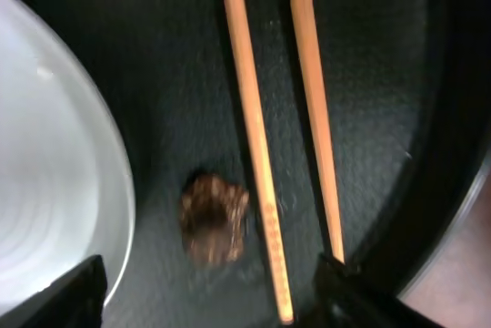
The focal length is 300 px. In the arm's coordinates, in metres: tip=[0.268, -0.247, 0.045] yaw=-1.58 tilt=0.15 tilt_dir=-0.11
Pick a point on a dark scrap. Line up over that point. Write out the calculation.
Dark scrap: at (214, 220)
Going straight down, the gripper lands at: (209, 208)
Error right in the image ≈ 0.002 m
Error up in the image ≈ -0.006 m
Image right, in the arm's axes = (cos(yaw), sin(yaw)) = (cos(-1.58), sin(-1.58)) = (-0.009, -1.000)
Image up, in the arm's axes = (-sin(yaw), cos(yaw)) = (1.000, -0.009)
Move = error right * image right + error up * image up = 0.002 * (-0.009, -1.000) + (-0.006) * (1.000, -0.009) = (-0.006, -0.002) m
Goal = tip + move = (0.268, -0.247) + (-0.006, -0.002) = (0.262, -0.249) m
Distance to move = sqrt((-0.006)^2 + (-0.002)^2) = 0.006 m
Lined up before the move (within 0.02 m)? 0.006 < 0.02, so yes
